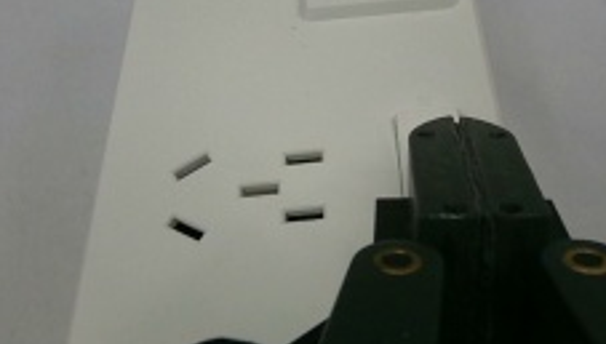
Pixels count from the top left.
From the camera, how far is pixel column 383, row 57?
12.9 cm
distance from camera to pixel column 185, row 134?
12.9 cm
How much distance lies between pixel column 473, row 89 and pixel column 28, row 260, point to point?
11.1 cm
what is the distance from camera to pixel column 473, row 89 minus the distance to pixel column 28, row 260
-3.0 cm
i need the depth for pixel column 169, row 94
13.5 cm
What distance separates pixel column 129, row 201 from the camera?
12.4 cm
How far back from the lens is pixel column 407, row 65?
12.6 cm
